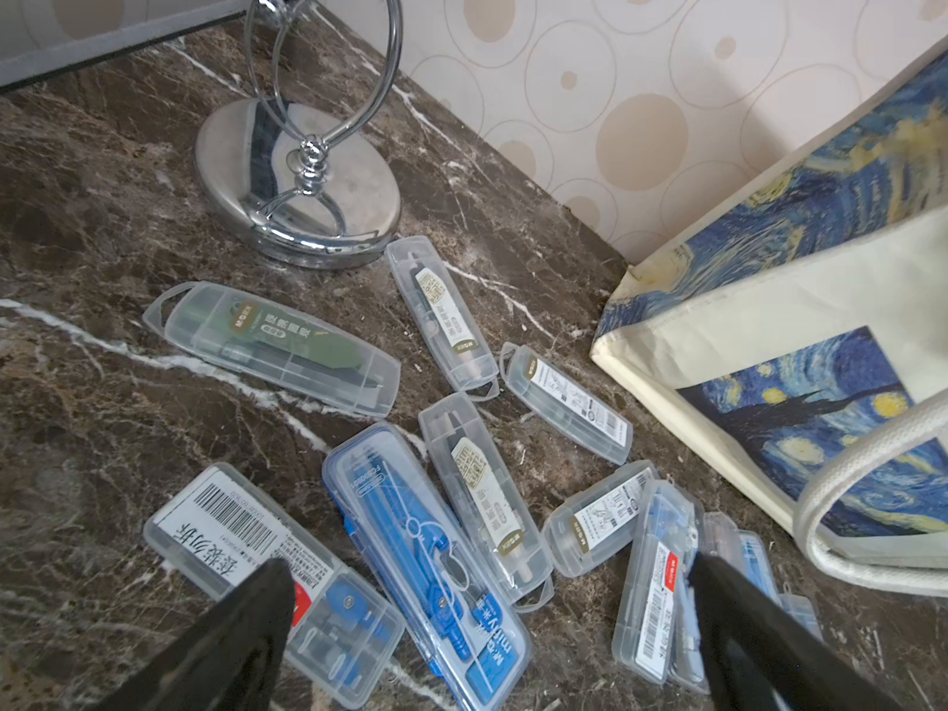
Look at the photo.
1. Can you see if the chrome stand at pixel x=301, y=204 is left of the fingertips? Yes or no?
yes
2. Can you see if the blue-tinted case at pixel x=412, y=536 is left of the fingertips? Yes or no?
yes
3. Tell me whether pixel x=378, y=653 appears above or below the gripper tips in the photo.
below
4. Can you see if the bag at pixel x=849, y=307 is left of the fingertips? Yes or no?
no
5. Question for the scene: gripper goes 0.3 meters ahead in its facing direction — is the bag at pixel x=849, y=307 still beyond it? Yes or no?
no
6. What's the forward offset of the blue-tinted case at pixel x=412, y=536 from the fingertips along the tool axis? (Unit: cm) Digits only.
9.6
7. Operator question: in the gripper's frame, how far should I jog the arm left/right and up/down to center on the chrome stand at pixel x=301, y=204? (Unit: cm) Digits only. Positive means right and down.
(-13.5, -4.9)
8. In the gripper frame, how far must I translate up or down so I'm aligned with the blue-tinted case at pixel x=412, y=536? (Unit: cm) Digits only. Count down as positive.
10.0
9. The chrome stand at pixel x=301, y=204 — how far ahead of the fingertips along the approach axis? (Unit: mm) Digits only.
237
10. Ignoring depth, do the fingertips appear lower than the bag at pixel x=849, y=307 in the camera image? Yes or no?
yes
